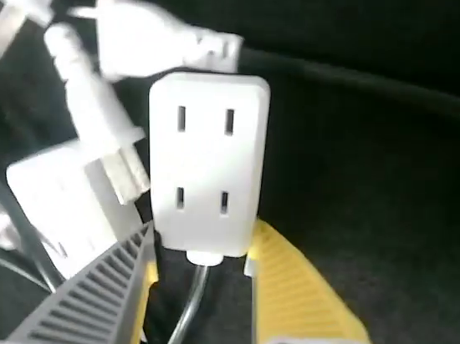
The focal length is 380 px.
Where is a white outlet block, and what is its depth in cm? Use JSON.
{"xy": [207, 151], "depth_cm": 10.5}
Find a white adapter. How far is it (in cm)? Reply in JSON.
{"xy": [68, 201], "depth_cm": 13.6}
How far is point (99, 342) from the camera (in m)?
0.080
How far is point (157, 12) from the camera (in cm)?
11.0
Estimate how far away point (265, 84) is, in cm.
10.1
